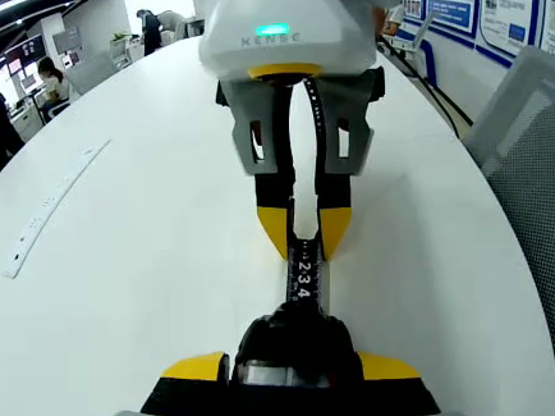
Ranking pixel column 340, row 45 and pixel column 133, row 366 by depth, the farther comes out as pixel column 133, row 366.
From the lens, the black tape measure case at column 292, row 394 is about 2.7 in away.
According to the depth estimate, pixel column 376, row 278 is 7.0 in from the camera.
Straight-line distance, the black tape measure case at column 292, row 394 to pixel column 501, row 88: 15.9 in.
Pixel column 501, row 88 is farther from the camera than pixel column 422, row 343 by 3.9 in.
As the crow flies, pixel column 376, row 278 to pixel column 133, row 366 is 7.4 in.
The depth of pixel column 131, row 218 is 10.0 in.
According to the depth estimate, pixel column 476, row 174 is 9.9 in from the camera.
